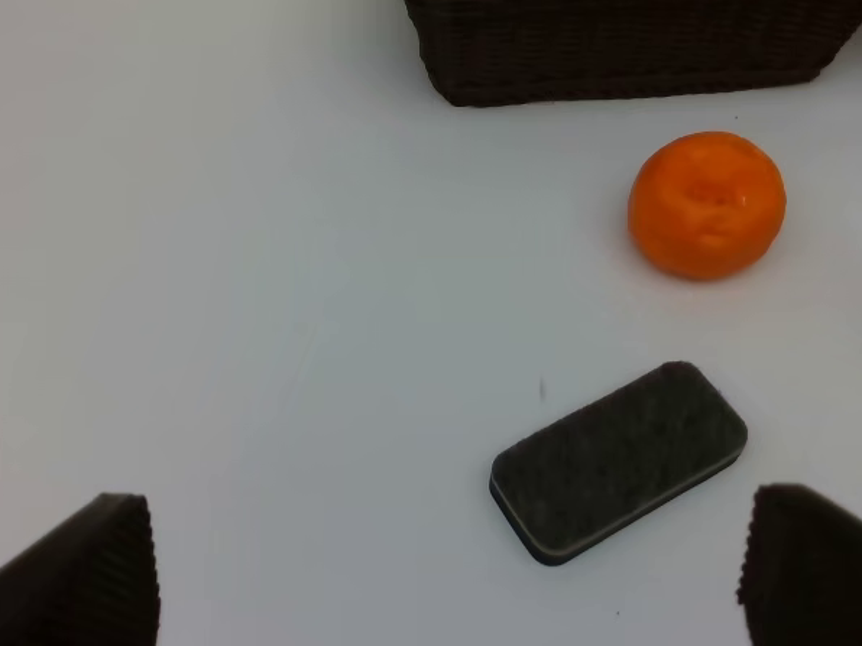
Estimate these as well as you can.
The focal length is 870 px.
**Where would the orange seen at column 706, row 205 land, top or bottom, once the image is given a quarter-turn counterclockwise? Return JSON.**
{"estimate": "top"}

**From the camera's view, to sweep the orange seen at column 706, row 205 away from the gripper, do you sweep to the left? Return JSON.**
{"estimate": "no"}

